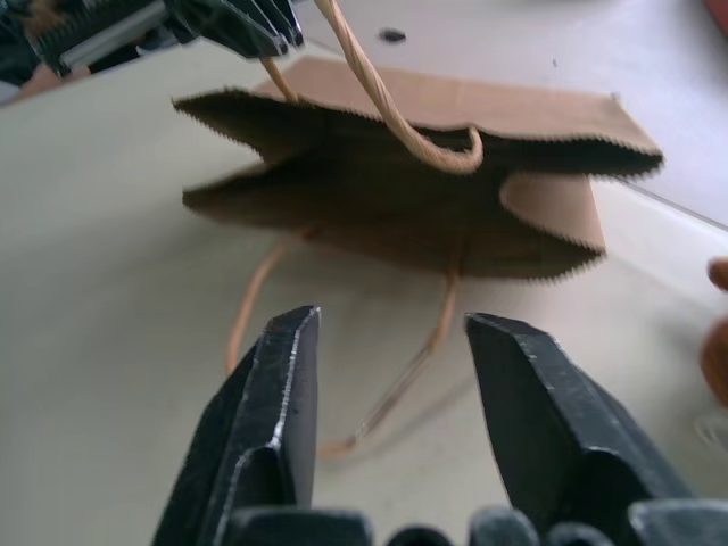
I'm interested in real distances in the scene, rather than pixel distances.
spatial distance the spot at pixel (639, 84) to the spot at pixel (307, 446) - 15 inches
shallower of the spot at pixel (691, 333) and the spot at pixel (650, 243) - the spot at pixel (691, 333)
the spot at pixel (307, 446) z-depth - 3 inches
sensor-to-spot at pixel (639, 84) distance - 13 inches
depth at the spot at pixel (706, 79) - 13 inches
